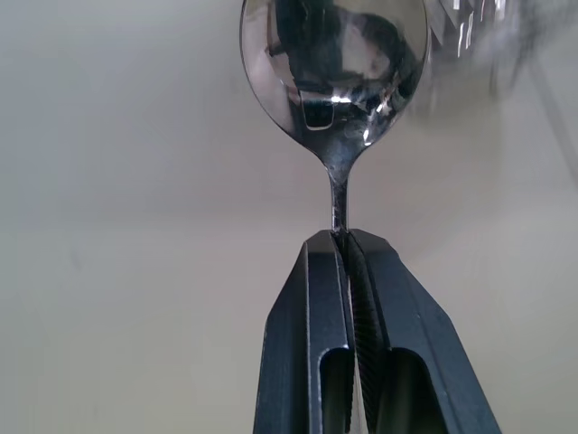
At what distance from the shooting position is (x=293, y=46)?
0.330ft

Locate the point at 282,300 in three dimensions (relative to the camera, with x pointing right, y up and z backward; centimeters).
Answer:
(-0.1, -1.6, -6.9)

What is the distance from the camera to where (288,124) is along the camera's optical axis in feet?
0.346

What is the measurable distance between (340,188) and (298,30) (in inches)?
1.83

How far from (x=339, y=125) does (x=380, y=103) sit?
0.014 m

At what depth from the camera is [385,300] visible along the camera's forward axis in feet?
0.216

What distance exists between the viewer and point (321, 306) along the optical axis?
66 mm

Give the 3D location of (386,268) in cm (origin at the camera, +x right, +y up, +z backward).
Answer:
(2.1, -1.1, -7.3)

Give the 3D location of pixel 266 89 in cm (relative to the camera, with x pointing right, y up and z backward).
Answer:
(-0.5, 3.8, -10.7)

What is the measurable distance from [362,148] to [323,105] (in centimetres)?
1.7

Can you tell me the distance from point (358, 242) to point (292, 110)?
0.045 metres

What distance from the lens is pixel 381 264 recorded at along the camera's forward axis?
74 mm

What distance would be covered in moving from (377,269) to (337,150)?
1.72 inches

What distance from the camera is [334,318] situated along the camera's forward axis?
0.208 ft

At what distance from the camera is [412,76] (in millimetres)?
104

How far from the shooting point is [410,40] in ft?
0.334

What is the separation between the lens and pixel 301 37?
0.100 m
